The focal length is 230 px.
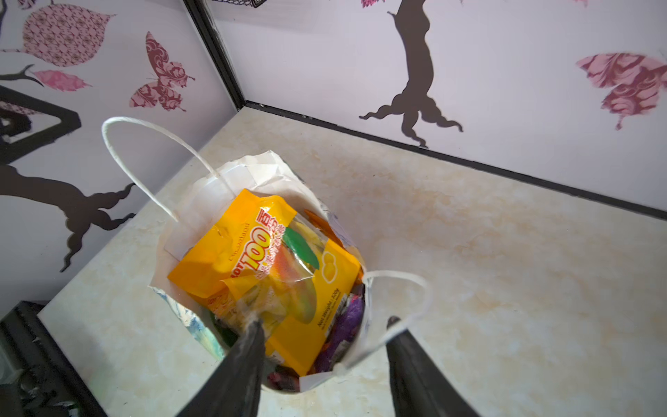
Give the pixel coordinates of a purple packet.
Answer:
(348, 314)

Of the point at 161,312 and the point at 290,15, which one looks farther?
the point at 290,15

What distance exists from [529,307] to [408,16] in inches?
20.21

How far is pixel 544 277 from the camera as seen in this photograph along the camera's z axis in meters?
0.390

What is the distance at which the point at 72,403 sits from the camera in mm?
385

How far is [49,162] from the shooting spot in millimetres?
499

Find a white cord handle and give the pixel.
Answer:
[394, 273]

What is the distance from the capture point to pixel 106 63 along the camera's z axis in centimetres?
52.5

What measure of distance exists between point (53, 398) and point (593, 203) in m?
1.004

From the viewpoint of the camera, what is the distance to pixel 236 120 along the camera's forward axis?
2.516ft

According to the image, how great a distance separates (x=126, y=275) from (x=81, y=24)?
496mm

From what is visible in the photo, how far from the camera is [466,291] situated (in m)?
0.397

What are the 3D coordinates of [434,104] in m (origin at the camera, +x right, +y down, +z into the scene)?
(0.250, -0.198, 0.528)

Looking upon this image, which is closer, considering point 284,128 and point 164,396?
point 164,396

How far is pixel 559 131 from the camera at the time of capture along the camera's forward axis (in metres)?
0.446

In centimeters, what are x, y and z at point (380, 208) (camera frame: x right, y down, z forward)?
(12.3, 2.1, 51.1)

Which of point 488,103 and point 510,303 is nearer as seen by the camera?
point 510,303

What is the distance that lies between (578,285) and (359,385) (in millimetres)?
381

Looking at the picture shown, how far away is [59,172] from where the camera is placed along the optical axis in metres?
0.515
